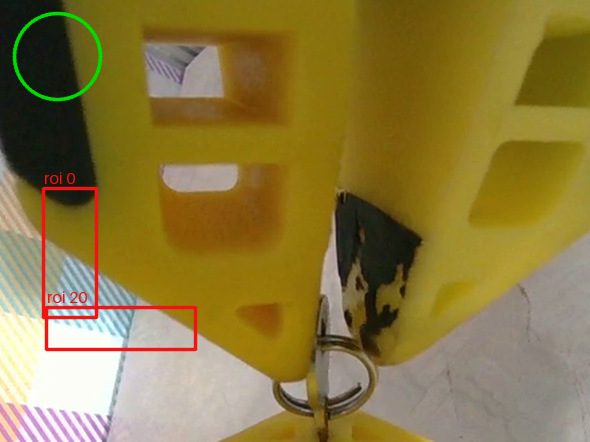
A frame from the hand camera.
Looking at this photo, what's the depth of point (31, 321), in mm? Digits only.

572

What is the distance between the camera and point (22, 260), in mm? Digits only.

589

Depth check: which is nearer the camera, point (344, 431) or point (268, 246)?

point (268, 246)

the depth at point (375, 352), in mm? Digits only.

71

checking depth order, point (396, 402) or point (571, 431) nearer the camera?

point (571, 431)

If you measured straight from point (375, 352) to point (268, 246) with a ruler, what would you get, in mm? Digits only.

27

